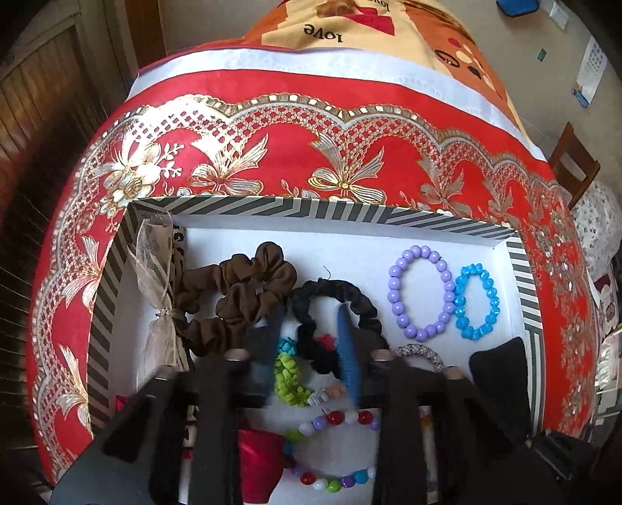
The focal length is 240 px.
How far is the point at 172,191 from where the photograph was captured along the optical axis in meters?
0.181

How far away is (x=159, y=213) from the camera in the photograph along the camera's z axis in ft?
0.475

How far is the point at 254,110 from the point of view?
7.65 inches

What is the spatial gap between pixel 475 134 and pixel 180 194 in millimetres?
347

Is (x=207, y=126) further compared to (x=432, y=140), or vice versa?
(x=432, y=140)

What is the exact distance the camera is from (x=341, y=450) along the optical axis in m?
0.114

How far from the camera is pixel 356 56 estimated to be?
208 millimetres

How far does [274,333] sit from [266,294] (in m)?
0.041

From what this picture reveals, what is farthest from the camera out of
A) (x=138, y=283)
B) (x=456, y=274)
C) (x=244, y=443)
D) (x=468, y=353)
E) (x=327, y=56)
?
(x=327, y=56)

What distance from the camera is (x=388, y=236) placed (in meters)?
0.178

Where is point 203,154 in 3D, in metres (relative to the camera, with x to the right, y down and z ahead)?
(-0.094, -0.091, 0.188)

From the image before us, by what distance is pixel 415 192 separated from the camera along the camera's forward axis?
211 millimetres

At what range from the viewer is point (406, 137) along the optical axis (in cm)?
20.8

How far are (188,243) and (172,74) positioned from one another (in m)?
0.219

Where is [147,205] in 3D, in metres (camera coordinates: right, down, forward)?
(-0.111, -0.034, 0.136)

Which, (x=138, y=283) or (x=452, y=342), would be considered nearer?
(x=138, y=283)

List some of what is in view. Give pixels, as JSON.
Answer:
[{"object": "black scrunchie", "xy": [334, 306]}]

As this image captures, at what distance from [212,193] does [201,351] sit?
0.127 m
